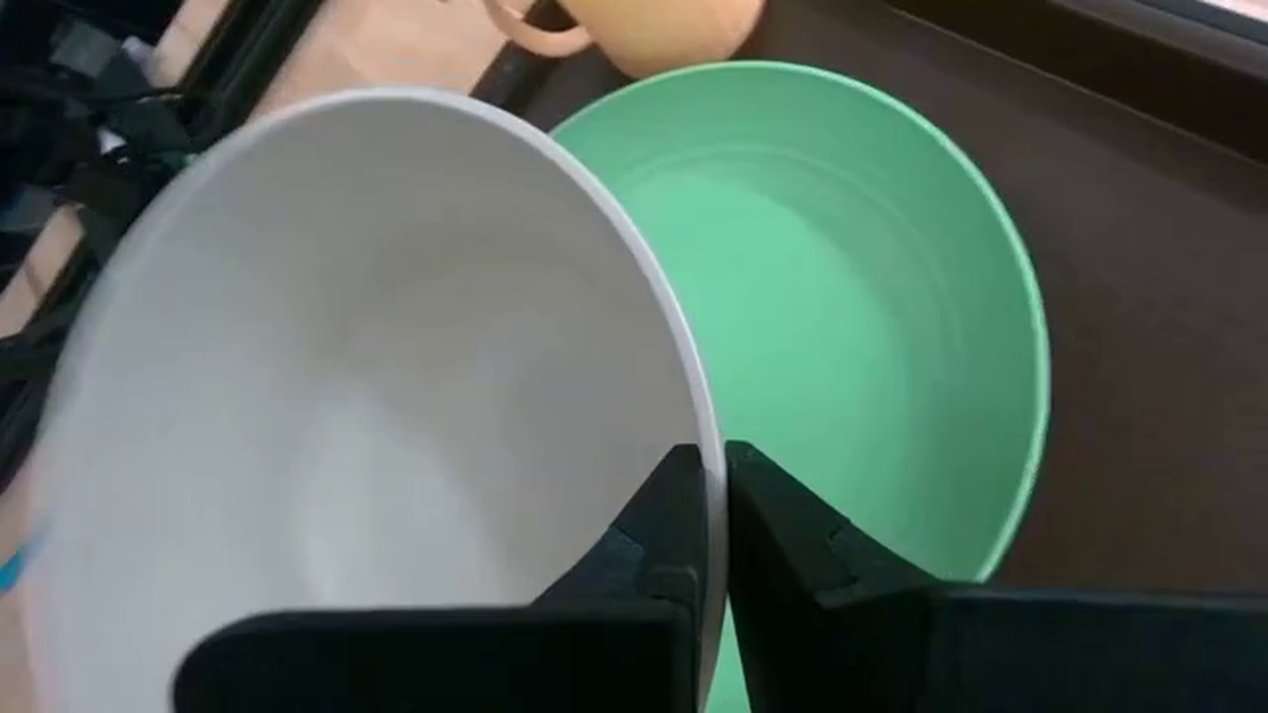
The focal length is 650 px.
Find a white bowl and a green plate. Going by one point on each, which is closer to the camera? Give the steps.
White bowl: at (381, 393), depth ≈ 18.6 cm
Green plate: at (821, 216), depth ≈ 25.6 cm
Comparison: 18.6 < 25.6
Answer: white bowl
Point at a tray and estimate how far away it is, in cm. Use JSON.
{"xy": [1098, 96], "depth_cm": 22.8}
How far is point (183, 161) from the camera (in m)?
0.472
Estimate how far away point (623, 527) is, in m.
0.073
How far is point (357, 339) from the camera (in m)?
0.183
